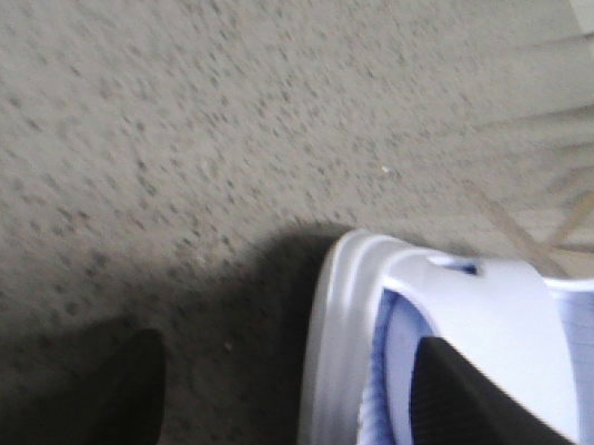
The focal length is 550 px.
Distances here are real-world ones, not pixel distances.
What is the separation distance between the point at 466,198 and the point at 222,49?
189 mm

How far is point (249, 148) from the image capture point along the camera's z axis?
16.3 centimetres

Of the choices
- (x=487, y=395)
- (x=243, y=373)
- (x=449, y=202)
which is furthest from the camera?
(x=449, y=202)

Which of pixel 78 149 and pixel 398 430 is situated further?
pixel 398 430

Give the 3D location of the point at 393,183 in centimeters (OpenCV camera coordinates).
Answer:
(4.2, -1.7, 23.5)

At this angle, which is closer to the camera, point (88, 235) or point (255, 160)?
point (88, 235)

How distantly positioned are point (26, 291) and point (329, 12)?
0.482 feet

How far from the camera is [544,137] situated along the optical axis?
0.452 metres

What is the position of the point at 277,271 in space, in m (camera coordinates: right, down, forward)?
(-0.006, 0.015, 0.170)

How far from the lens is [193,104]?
147 mm

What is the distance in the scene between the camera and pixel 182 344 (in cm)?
13.9

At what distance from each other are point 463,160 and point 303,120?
0.147m

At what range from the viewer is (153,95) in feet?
0.449

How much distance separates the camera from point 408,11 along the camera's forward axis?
0.257 metres

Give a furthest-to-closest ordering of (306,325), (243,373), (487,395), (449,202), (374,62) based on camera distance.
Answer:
1. (449,202)
2. (374,62)
3. (306,325)
4. (243,373)
5. (487,395)

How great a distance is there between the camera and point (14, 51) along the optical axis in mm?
110

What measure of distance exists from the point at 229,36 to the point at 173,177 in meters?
0.048

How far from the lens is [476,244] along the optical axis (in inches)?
12.22

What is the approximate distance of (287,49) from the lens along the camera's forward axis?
0.594 ft

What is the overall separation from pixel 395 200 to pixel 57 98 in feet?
0.500

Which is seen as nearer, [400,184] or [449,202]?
[400,184]

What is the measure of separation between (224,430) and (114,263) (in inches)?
2.23

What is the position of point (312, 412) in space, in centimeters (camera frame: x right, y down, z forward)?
(0.4, 4.7, 13.5)
